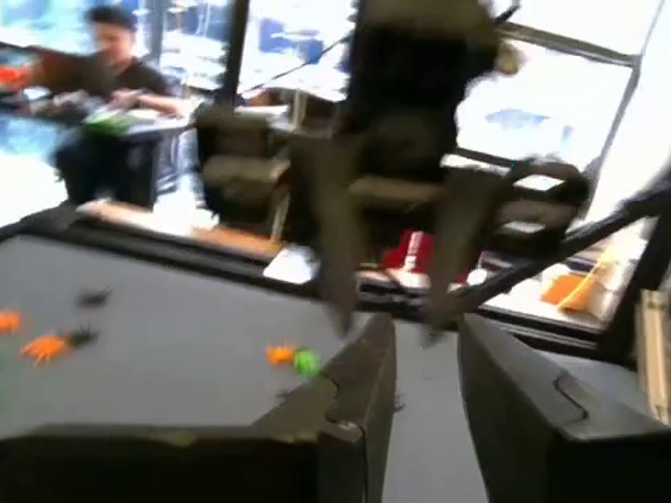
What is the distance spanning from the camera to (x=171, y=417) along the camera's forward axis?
34.1 cm

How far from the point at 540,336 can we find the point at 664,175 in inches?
9.22

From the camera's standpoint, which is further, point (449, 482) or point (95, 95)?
point (95, 95)

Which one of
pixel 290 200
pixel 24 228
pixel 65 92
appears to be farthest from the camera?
pixel 65 92

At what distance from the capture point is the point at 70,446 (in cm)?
3.8

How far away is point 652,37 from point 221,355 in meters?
3.409

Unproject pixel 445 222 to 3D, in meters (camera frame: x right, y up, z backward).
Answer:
(0.048, 0.012, -0.193)

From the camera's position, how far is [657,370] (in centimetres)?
46.5

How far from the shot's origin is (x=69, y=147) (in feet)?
7.428

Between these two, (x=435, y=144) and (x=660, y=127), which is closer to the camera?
(x=435, y=144)

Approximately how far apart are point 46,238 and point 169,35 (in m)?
2.889

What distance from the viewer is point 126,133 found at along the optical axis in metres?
1.828

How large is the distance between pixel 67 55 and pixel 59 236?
6.169 feet

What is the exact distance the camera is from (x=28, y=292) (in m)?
0.459

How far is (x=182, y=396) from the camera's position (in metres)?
0.363

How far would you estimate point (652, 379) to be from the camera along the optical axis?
0.465 metres

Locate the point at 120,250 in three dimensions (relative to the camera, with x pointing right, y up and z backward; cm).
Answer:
(-25.4, 0.1, -57.0)

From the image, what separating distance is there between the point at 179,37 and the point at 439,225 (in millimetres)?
3302

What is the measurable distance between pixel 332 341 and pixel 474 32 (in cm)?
35.2

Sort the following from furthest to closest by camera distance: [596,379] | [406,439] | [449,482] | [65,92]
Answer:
[65,92], [596,379], [406,439], [449,482]

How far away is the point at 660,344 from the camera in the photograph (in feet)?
1.565

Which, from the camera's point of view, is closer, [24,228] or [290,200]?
[290,200]

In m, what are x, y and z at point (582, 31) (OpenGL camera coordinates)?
(1.562, 1.396, -2.713)
